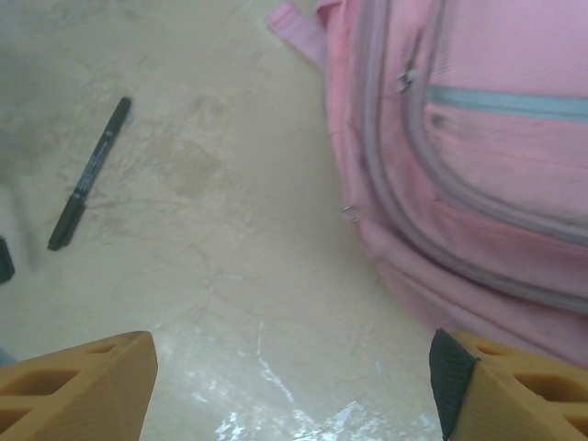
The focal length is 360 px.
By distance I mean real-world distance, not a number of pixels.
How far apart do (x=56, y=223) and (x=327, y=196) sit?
22.7cm

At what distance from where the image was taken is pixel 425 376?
8.87 inches

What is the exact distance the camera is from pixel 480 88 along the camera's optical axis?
165mm

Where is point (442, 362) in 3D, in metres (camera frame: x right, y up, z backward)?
(0.036, -0.035, -0.088)

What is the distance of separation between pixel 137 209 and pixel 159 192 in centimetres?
2.3

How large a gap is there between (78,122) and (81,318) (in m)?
0.171

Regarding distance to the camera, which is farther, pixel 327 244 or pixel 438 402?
pixel 327 244

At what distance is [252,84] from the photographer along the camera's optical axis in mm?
295

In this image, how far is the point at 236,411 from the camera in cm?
24.0

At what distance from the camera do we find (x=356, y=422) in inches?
8.89

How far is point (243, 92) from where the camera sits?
0.968 feet

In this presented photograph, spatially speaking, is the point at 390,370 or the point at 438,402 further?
the point at 390,370

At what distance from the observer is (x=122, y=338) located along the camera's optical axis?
3.33 inches

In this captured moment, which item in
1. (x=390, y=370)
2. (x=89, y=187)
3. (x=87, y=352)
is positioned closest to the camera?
(x=87, y=352)

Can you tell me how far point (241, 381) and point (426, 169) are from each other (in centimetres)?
18.2

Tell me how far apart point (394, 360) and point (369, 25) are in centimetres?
20.3

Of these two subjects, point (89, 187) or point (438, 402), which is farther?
point (89, 187)

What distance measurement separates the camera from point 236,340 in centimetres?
25.1

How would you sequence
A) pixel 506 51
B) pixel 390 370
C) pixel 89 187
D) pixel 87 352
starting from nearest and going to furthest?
1. pixel 87 352
2. pixel 506 51
3. pixel 390 370
4. pixel 89 187

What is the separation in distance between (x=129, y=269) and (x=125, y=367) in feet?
0.713

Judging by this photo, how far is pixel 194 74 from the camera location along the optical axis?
308 millimetres

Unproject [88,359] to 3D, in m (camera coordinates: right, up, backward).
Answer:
(-0.043, -0.029, -0.075)

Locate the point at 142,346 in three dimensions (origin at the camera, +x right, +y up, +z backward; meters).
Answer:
(-0.037, -0.031, -0.087)
